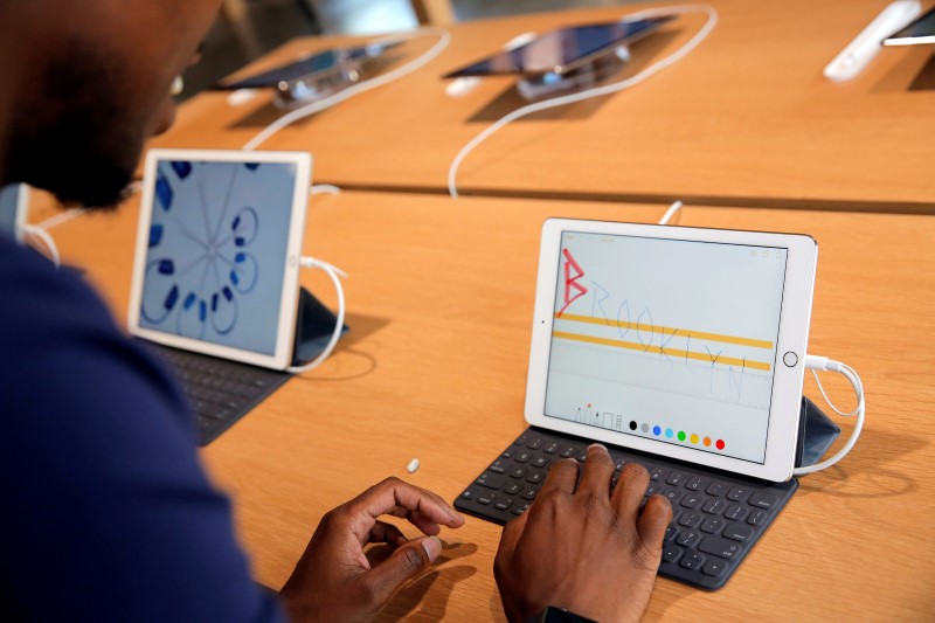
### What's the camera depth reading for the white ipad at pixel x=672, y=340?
4 ft

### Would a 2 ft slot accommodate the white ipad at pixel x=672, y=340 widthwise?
yes

